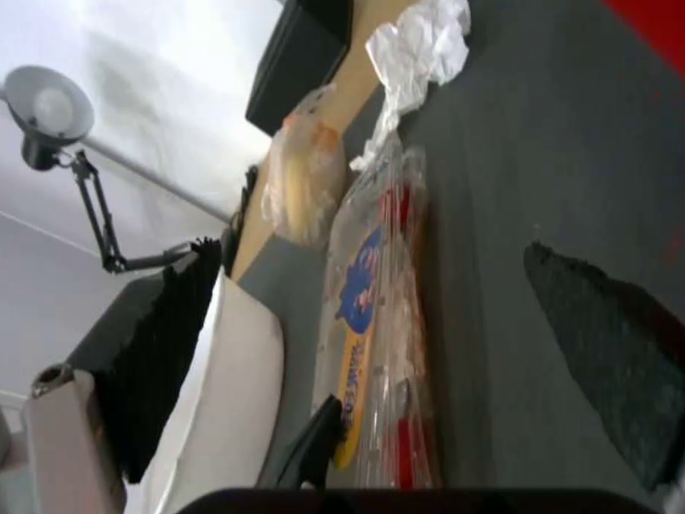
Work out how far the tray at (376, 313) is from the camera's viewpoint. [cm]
Its depth is about 22.4 centimetres.
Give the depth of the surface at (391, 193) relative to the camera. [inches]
I'd estimate 10.2 inches.
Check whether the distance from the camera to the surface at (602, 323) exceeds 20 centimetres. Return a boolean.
False
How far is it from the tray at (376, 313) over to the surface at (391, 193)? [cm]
The distance is about 7.1 centimetres.
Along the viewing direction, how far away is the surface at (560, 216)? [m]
Around 0.178 metres.
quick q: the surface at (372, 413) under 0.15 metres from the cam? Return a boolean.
False
